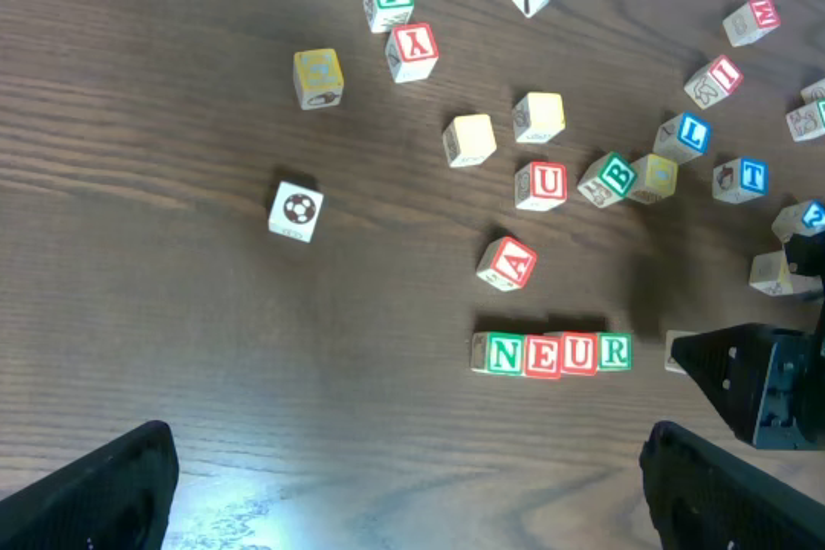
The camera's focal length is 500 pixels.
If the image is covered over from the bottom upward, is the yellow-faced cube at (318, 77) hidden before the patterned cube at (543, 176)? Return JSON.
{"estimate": "no"}

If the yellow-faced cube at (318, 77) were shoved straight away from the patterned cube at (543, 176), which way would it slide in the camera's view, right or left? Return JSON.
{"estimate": "left"}

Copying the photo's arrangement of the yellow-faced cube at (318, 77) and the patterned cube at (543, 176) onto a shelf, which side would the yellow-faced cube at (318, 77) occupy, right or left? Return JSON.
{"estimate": "left"}

